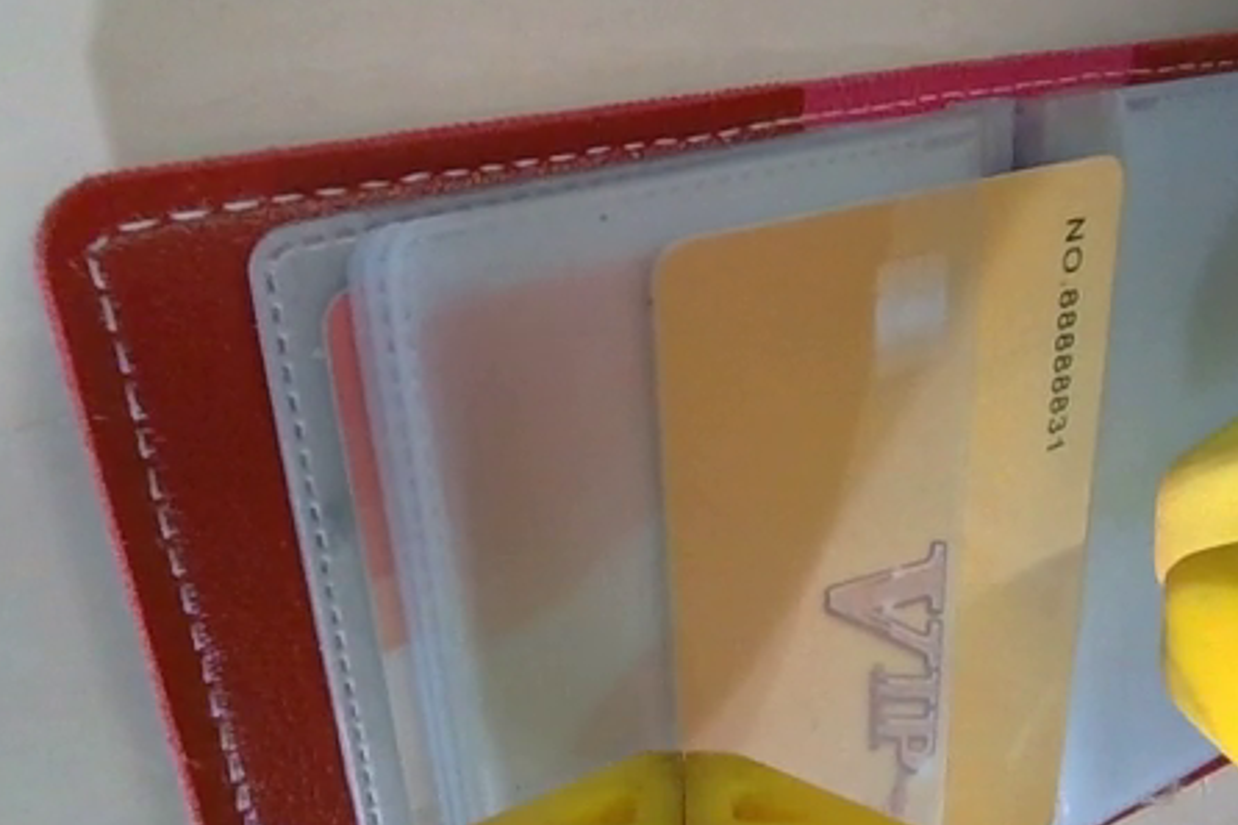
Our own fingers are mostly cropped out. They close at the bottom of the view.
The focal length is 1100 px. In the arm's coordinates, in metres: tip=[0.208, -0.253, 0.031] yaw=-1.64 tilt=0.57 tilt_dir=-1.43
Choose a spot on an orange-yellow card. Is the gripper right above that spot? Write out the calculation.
Orange-yellow card: pixel (884, 365)
Where the gripper would land: (635, 757)
Error right in the picture ≈ 0.027 m
Error up in the picture ≈ 0.034 m
Picture right, in the arm's axes = (cos(yaw), sin(yaw)) = (cos(-1.64), sin(-1.64)) = (-0.069, -0.998)
Picture up, in the arm's axes = (-sin(yaw), cos(yaw)) = (0.998, -0.069)
Move = error right · picture right + error up · picture up = 0.027 · (-0.069, -0.998) + 0.034 · (0.998, -0.069) = (0.032, -0.029) m
Target = tip + move = (0.208, -0.253) + (0.032, -0.029) = (0.240, -0.282) m
Length of the move = √(0.032² + (-0.029)²) = 0.043 m
Lined up (within 0.02 m)? 0.043 ≥ 0.02, so no
